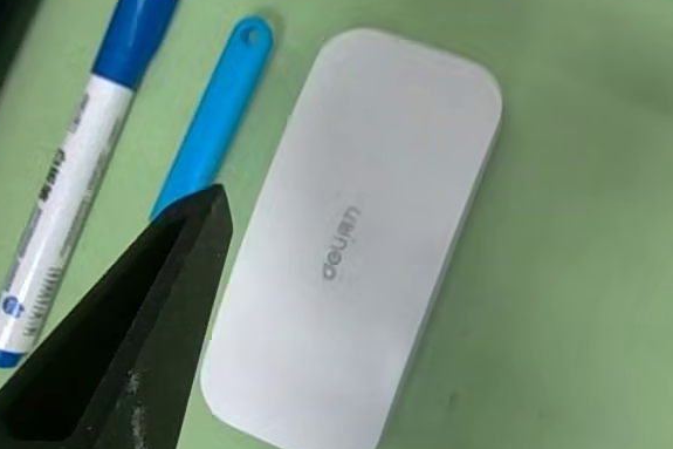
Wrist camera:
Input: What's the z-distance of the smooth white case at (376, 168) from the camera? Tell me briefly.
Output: It's about 226 mm away.
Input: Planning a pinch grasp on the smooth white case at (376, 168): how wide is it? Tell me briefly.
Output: Looks like 60 mm.
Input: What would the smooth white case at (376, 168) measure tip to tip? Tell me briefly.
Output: It measures roughly 129 mm.
